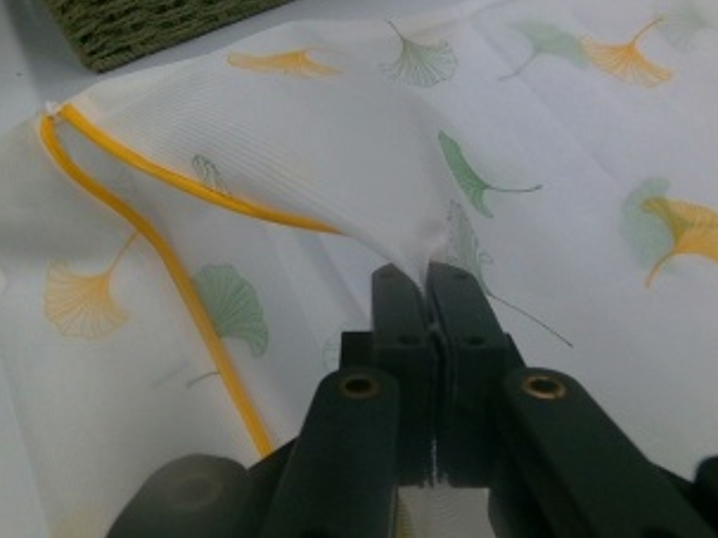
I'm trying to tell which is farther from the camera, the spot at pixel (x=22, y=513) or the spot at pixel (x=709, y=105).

The spot at pixel (x=709, y=105)

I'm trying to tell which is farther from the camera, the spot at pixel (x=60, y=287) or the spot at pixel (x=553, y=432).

The spot at pixel (x=60, y=287)

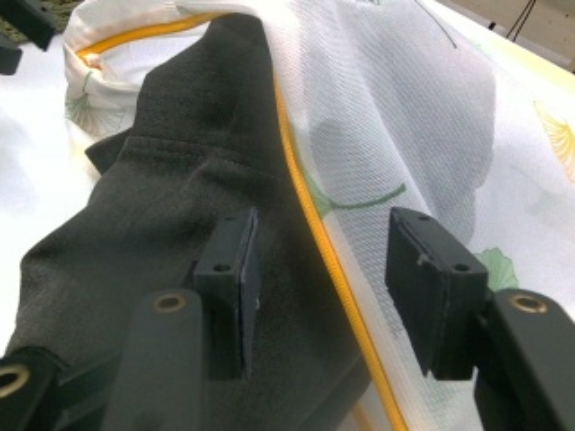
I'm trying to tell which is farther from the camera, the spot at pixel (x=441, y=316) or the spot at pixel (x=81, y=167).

The spot at pixel (x=81, y=167)

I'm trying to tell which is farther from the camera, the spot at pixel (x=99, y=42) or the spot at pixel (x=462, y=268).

The spot at pixel (x=99, y=42)

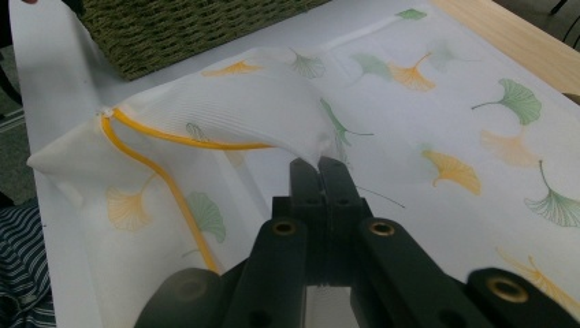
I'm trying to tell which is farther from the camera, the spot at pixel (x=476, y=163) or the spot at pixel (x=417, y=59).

The spot at pixel (x=417, y=59)

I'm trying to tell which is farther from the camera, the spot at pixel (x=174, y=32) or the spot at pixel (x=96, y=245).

The spot at pixel (x=174, y=32)

